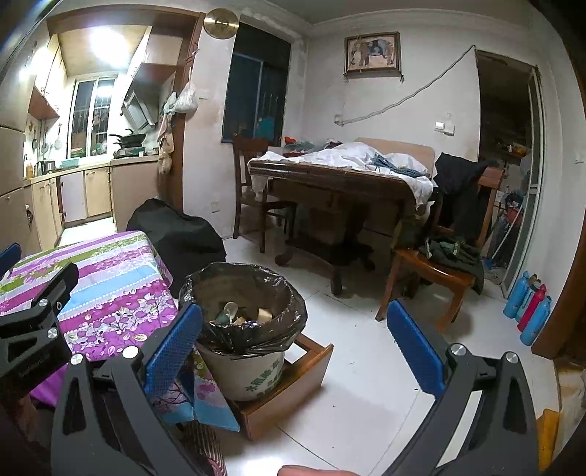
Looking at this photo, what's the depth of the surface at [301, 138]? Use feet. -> 7.6 feet
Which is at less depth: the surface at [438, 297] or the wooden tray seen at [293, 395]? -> the wooden tray seen at [293, 395]
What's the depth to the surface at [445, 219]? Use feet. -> 3.5 feet
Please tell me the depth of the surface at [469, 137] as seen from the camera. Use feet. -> 3.8 feet
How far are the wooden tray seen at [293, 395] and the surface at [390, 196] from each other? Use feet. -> 2.6 feet
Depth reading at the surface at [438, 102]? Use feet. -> 4.1 feet
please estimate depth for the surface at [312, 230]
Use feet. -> 5.3 feet
